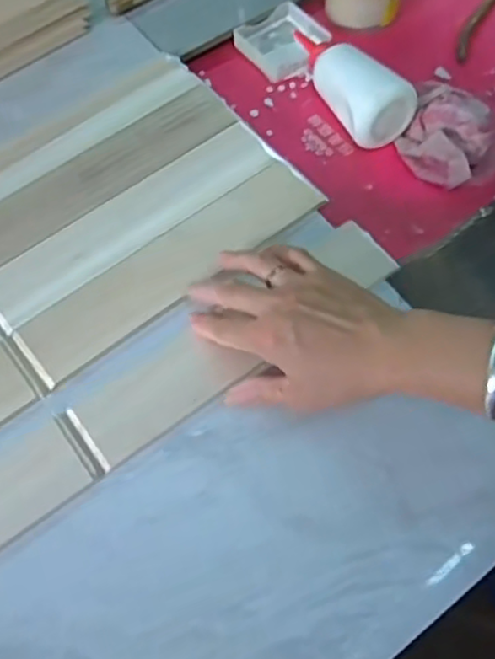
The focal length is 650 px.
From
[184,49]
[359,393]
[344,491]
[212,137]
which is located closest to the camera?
[359,393]

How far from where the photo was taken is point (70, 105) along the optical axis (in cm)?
60.7

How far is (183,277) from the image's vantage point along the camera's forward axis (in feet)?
1.696

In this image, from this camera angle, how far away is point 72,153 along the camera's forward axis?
567mm

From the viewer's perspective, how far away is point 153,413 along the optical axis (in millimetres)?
469

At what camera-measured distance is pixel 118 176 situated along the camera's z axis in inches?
21.79

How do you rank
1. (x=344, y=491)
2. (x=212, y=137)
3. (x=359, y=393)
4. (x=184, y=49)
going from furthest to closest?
(x=184, y=49) → (x=212, y=137) → (x=344, y=491) → (x=359, y=393)

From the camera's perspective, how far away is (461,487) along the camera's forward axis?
0.455 m

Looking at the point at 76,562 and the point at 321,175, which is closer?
the point at 76,562

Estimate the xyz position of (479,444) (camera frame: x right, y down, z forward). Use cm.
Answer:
(16.3, 8.1, 46.5)

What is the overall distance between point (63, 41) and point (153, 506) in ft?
1.508

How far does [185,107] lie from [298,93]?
0.420 ft

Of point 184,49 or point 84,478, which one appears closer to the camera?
point 84,478

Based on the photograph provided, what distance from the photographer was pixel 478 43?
66.0 cm

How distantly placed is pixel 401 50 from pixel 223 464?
0.465 metres

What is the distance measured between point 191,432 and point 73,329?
0.398ft

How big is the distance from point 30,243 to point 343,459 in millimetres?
300

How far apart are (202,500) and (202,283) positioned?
156 millimetres

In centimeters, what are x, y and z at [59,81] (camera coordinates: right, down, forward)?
(-18.0, -23.8, 61.7)

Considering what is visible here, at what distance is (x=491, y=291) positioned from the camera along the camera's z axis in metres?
0.532

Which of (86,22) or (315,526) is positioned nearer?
(315,526)

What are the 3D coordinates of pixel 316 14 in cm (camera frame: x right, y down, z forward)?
(7.4, -33.6, 68.9)

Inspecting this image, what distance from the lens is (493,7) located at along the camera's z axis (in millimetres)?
680
